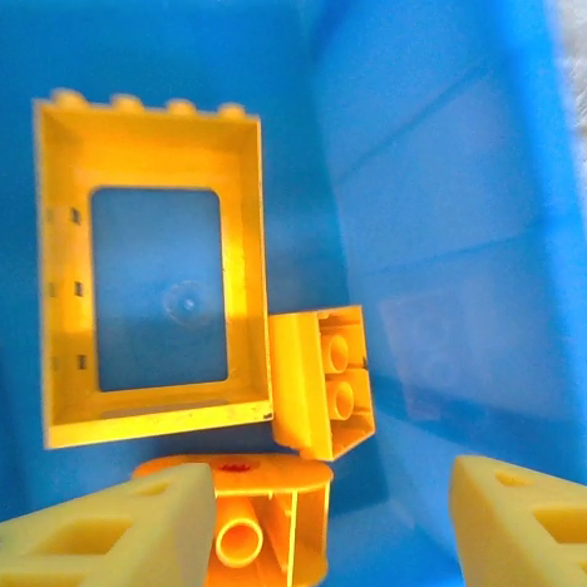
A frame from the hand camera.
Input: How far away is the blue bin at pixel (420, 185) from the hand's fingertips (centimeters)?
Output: 8.3 centimeters
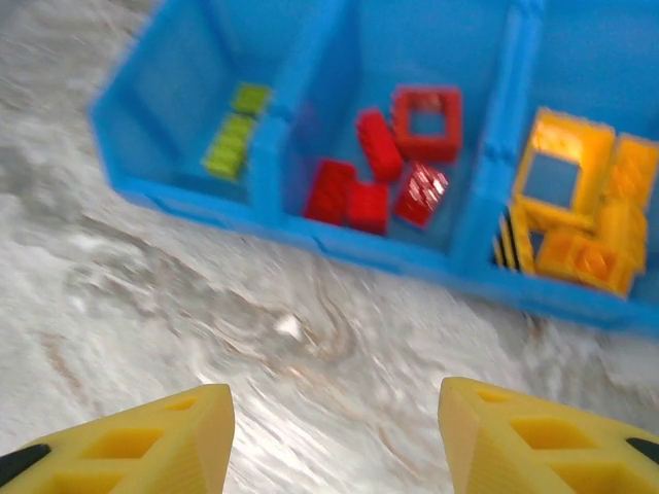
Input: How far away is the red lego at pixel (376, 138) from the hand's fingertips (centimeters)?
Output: 30.2 centimeters
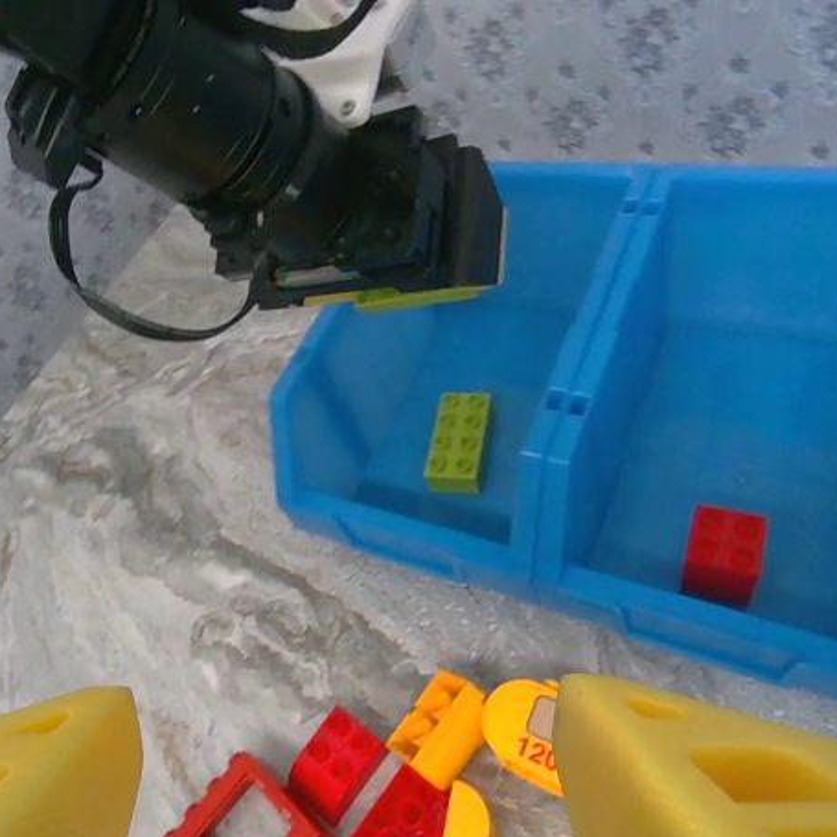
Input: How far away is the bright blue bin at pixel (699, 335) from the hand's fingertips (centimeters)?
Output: 43.5 centimeters
